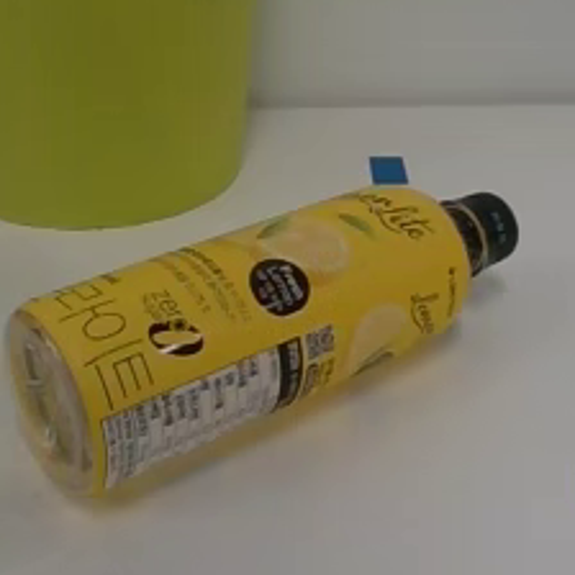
[INFO] depth at the yellow lemon-label bottle located at x=255, y=337: 0.318m
[INFO] grip width for the yellow lemon-label bottle located at x=255, y=337: 0.065m
